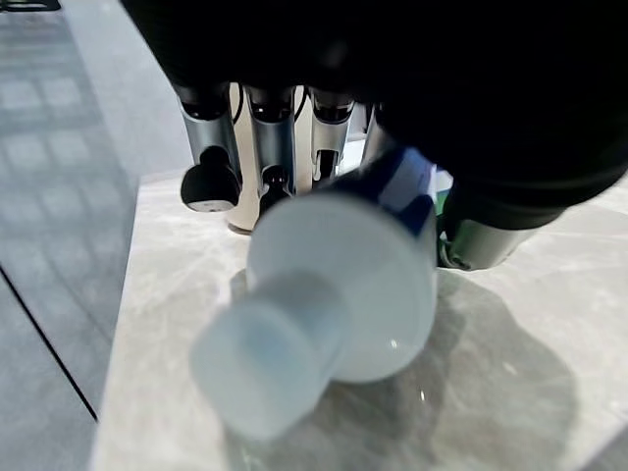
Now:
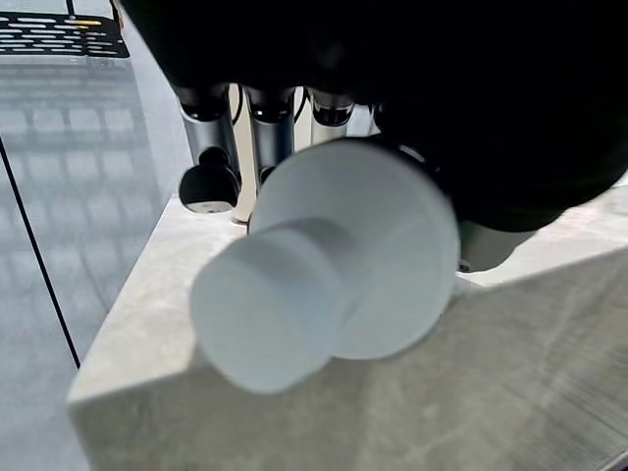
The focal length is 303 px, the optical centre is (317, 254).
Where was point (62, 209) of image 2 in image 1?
[12, 207]
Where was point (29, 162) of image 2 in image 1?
out of view
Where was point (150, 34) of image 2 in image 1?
on the gripper
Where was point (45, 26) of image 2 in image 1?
out of view
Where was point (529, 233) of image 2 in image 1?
on the gripper
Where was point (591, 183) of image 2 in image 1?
on the gripper
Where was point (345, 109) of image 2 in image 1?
on the gripper
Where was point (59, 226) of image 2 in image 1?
[13, 227]
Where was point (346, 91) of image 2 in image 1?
on the gripper
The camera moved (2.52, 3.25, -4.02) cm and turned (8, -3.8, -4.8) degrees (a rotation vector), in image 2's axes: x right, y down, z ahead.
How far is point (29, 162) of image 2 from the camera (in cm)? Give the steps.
In image 1: out of view, so can't triangulate
Depth ~ 42.5 cm
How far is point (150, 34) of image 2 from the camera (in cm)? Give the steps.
In image 1: it moves with the camera, so can't triangulate
Depth ~ 6.4 cm
